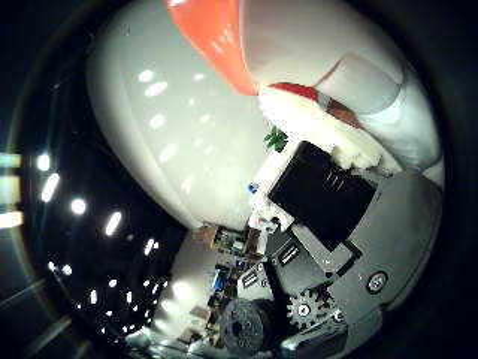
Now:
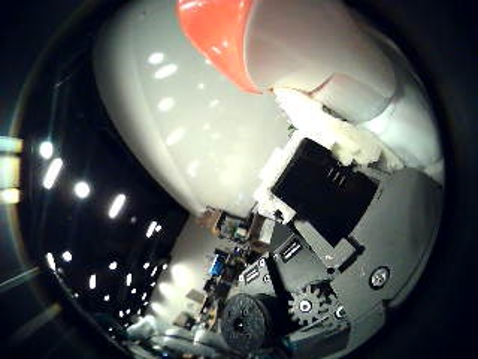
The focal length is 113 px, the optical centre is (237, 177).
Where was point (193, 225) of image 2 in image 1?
[191, 240]
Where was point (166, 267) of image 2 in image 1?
[167, 284]
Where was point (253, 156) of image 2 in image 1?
[243, 168]
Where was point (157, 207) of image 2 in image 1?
[154, 224]
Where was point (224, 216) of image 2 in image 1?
[221, 230]
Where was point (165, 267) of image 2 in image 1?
[166, 284]
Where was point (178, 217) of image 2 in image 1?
[176, 234]
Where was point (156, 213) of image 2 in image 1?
[153, 230]
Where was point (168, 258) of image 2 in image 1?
[168, 275]
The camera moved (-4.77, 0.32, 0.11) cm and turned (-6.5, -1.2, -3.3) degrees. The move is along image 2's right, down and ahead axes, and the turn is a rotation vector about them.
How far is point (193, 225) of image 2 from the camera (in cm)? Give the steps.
Same point in image 1: (191, 240)
Lens distortion: too large to triangulate
Estimated depth ≈ 605.4 cm
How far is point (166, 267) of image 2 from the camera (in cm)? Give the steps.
Same point in image 1: (167, 284)
Lens distortion: too large to triangulate
Estimated depth ≈ 442.8 cm
